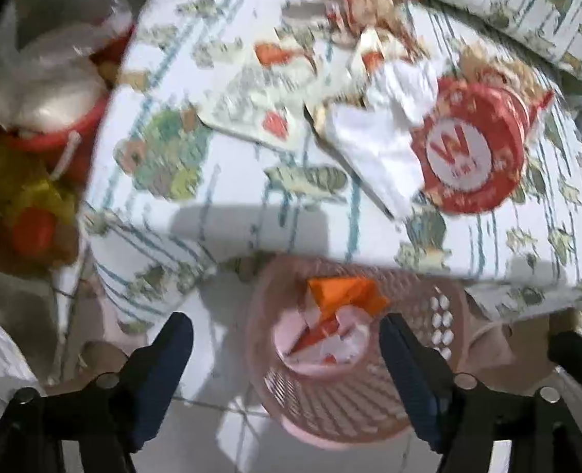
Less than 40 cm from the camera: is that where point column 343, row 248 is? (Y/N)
Y.
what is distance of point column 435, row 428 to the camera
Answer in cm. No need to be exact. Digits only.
6
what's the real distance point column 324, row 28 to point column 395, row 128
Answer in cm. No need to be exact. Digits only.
15
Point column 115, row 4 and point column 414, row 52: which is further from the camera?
point column 115, row 4
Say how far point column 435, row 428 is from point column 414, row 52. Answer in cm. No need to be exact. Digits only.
28
